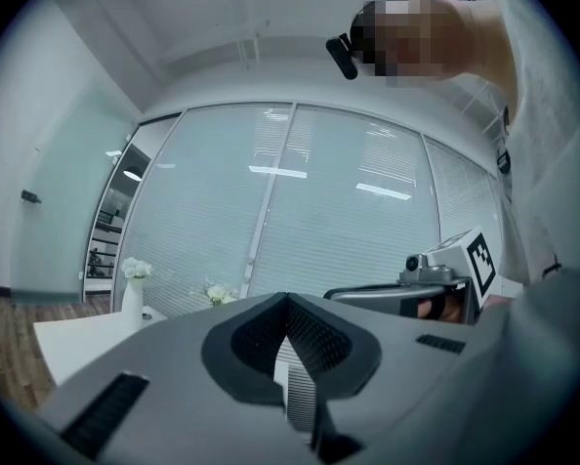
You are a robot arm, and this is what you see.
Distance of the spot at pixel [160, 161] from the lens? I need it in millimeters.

About 877 millimeters.

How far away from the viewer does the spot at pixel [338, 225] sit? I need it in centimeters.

About 72.4 centimeters.

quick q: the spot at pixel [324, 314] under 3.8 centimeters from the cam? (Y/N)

N.

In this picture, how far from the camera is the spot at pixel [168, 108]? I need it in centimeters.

About 100.4 centimeters.

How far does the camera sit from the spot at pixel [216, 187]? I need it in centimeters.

About 79.7 centimeters.

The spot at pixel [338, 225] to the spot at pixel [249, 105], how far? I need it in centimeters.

About 119.5 centimeters.

